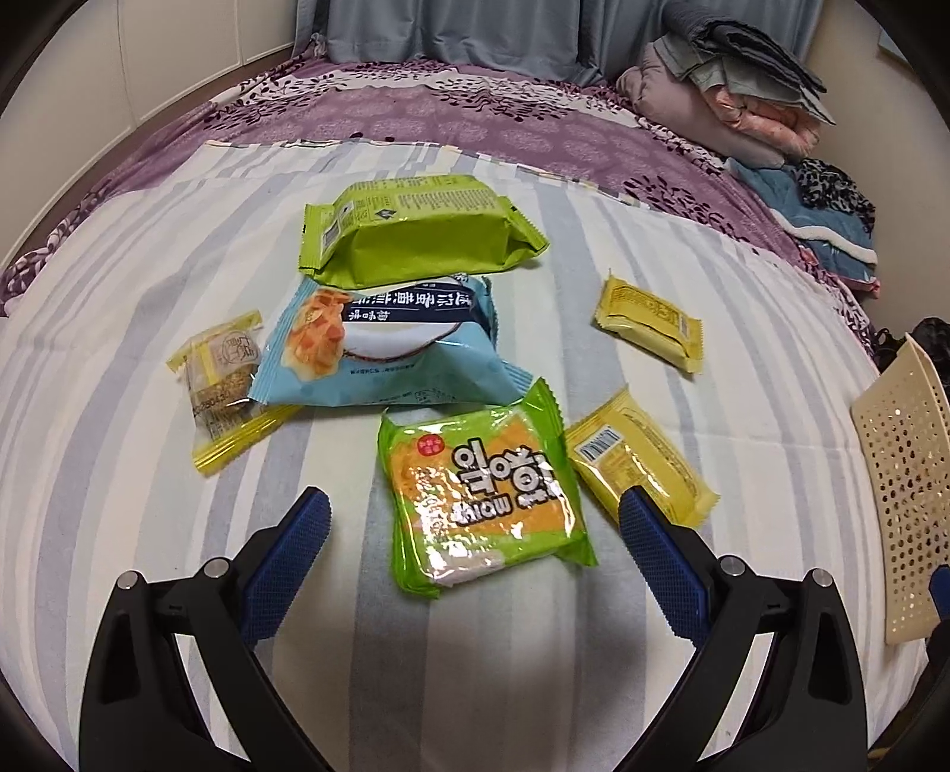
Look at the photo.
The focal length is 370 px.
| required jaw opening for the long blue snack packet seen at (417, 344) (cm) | 4.7 |
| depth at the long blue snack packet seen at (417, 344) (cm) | 13.1 |
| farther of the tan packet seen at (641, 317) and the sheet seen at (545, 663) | tan packet |
